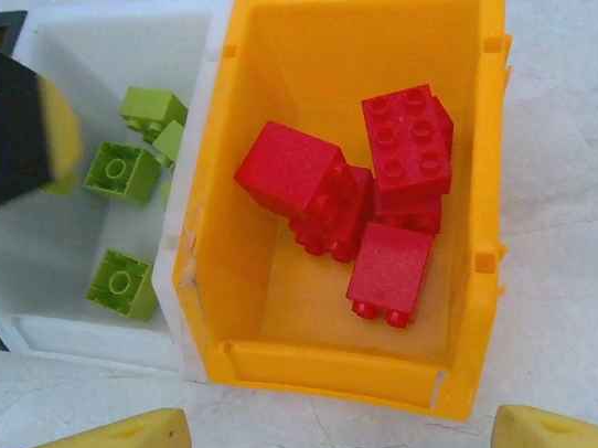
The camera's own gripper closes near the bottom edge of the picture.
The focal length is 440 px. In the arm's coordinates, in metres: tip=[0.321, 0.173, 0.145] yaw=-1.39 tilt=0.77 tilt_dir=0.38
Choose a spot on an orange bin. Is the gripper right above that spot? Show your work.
Orange bin: at (349, 381)
Where the gripper would land: (388, 410)
Error right in the image ≈ -0.014 m
Error up in the image ≈ 0.013 m
Image right, in the arm's axes = (cos(yaw), sin(yaw)) = (cos(-1.39), sin(-1.39)) = (0.180, -0.984)
Image up, in the arm's axes = (-sin(yaw), cos(yaw)) = (0.984, 0.180)
Move = error right * image right + error up * image up = -0.014 * (0.180, -0.984) + 0.013 * (0.984, 0.180) = (0.010, 0.016) m
New position = tip + move = (0.321, 0.173) + (0.010, 0.016) = (0.331, 0.189) m
Distance to move = sqrt(0.010^2 + 0.016^2) = 0.019 m
Lined up (within 0.02 m)? 0.019 < 0.02, so yes
